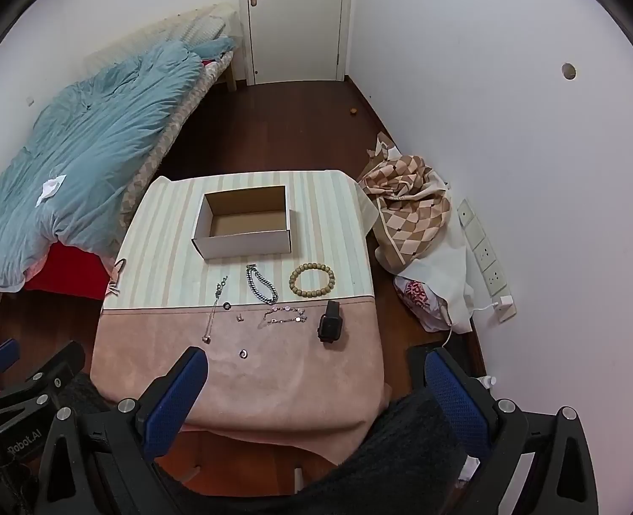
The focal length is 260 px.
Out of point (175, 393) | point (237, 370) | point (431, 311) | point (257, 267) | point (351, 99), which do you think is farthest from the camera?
point (351, 99)

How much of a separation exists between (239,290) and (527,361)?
2.560 feet

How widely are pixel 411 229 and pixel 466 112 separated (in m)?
0.49

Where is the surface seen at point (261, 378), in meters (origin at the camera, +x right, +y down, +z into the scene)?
(-0.088, 0.191, 0.379)

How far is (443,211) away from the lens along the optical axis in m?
0.81

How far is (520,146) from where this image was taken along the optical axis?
19.88 inches

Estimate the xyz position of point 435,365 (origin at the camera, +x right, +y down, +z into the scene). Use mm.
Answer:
(49, 44, 93)

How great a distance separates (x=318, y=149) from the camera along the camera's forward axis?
4.771 feet

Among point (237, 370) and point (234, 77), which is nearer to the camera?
point (237, 370)

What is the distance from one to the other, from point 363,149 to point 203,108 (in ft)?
4.72

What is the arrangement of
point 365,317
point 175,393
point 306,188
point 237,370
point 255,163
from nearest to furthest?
point 175,393 < point 237,370 < point 365,317 < point 306,188 < point 255,163

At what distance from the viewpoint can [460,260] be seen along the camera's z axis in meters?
0.82

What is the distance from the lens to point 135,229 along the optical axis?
0.54 meters

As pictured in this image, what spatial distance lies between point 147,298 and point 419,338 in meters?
0.85

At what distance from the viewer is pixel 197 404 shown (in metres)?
0.34

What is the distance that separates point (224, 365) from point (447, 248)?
0.82 m

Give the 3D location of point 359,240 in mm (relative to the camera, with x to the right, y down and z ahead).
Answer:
(88, -35, 531)

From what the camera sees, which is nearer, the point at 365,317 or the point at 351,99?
the point at 365,317

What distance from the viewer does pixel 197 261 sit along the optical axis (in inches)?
19.39

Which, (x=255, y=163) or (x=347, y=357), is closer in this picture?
(x=347, y=357)

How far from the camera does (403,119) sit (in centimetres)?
122.2

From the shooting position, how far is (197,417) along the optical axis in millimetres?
334

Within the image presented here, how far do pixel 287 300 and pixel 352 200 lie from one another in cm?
28.5
